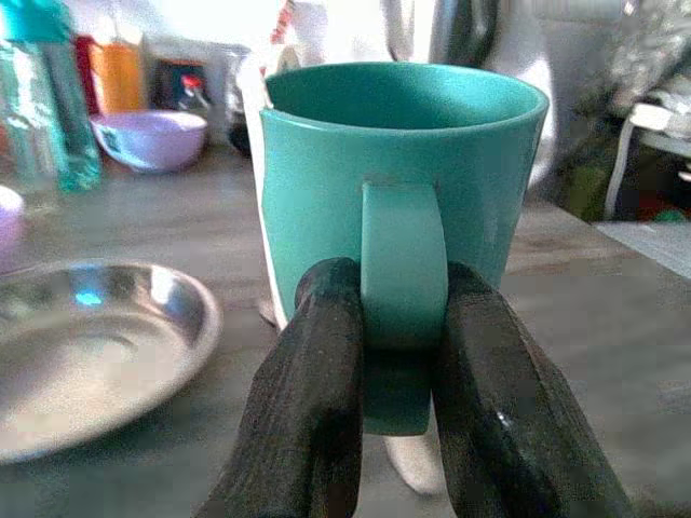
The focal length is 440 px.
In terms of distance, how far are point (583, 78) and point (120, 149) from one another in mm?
749

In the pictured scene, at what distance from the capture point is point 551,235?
476mm

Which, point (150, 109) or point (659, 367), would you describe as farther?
point (150, 109)

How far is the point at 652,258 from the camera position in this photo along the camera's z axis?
1.495ft

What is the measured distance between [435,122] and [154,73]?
0.620 m

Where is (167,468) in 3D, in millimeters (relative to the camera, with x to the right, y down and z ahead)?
(-79, 96, 193)

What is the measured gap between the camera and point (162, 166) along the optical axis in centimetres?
57.0

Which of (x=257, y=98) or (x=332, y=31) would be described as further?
(x=332, y=31)

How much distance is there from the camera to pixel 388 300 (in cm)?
7.2

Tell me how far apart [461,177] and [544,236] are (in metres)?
0.425

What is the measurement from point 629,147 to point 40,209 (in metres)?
0.793

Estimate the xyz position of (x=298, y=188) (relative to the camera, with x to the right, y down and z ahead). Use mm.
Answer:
(-11, -15, 101)

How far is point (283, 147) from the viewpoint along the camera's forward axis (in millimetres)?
98

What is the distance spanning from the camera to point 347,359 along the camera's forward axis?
6.1cm

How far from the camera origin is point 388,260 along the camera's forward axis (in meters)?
0.074

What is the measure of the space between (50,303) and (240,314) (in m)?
0.117

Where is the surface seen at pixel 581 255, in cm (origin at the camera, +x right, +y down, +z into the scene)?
(23.4, 0.3, 43.3)

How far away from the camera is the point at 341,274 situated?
0.271ft

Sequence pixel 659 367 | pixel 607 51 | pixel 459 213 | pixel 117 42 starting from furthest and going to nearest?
pixel 607 51
pixel 117 42
pixel 659 367
pixel 459 213

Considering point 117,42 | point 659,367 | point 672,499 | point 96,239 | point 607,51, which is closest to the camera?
point 672,499

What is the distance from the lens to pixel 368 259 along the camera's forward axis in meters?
0.075

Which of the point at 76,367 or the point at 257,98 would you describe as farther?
the point at 76,367

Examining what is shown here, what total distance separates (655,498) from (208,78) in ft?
2.333
